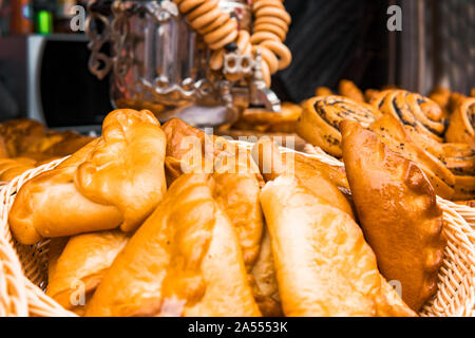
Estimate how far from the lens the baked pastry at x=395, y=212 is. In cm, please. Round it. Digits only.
48
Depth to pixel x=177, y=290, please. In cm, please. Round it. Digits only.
42
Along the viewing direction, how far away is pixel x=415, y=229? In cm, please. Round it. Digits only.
48
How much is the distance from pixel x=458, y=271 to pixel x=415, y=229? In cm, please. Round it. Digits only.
5
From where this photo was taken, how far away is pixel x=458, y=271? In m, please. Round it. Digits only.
0.50
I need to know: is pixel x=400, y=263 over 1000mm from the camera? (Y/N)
N
